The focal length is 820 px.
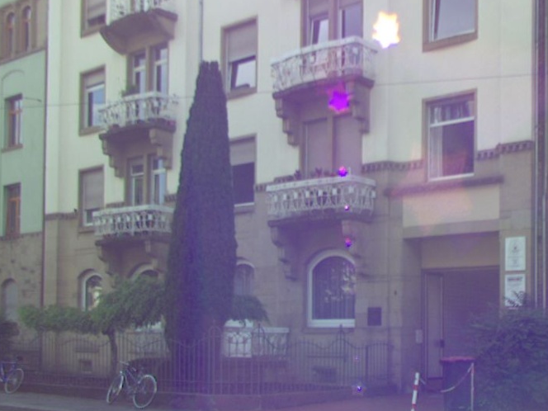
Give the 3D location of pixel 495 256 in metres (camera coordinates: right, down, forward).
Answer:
(5.45, 1.19, 19.82)

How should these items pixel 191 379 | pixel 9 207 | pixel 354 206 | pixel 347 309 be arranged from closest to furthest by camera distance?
pixel 191 379 → pixel 354 206 → pixel 347 309 → pixel 9 207

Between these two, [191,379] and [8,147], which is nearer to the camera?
[191,379]

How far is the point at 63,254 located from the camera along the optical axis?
3102cm

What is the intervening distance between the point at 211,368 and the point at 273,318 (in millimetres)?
5794

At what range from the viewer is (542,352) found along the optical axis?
1632 centimetres

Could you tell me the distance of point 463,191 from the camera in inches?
775

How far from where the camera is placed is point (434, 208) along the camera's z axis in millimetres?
20160

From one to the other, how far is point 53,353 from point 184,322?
14.1 metres

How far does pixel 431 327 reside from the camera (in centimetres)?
2145

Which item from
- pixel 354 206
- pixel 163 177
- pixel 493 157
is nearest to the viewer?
pixel 493 157

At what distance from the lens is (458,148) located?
77.9 ft

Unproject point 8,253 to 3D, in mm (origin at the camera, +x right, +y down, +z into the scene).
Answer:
(-10375, 1932, 33442)

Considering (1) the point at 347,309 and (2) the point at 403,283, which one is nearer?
(2) the point at 403,283

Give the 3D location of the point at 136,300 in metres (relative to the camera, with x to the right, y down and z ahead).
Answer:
(-3.18, 2.18, 19.41)

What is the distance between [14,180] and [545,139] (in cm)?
2218

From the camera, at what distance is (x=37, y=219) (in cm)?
3233

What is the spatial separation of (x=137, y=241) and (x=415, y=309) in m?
9.60

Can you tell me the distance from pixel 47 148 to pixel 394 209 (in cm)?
1607

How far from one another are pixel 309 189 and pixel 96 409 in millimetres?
7635

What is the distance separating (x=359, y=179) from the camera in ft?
68.6

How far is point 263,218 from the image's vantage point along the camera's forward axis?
24472mm

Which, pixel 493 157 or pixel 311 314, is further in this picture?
pixel 311 314
